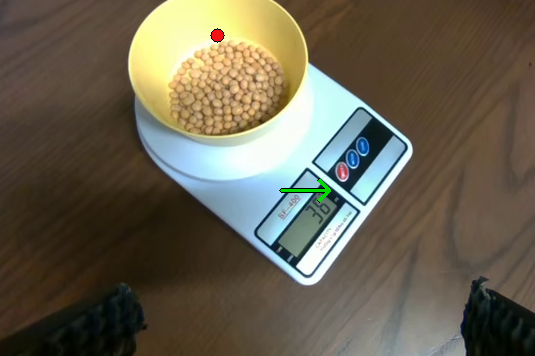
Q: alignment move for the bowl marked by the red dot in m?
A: 0.07 left / 0.06 up
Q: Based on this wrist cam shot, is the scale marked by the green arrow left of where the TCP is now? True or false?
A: false
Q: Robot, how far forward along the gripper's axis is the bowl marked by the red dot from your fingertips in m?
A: 0.23
